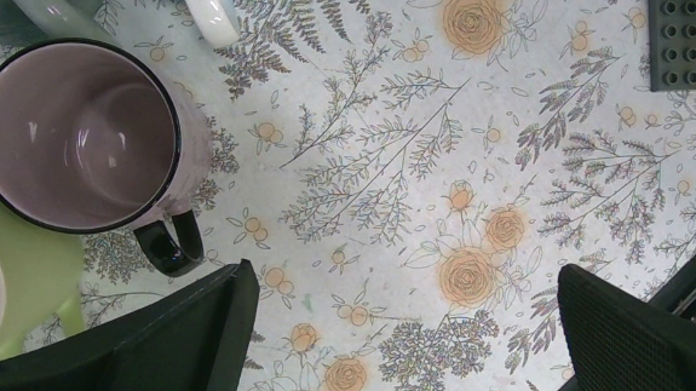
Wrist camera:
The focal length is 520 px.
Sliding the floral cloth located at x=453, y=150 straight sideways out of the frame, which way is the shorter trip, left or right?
Right.

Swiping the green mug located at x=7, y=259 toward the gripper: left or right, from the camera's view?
Right.

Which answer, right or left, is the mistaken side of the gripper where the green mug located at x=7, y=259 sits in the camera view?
Right.

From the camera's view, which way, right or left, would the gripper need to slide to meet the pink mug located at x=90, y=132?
Left.

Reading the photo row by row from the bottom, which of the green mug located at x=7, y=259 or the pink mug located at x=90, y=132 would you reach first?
The green mug.

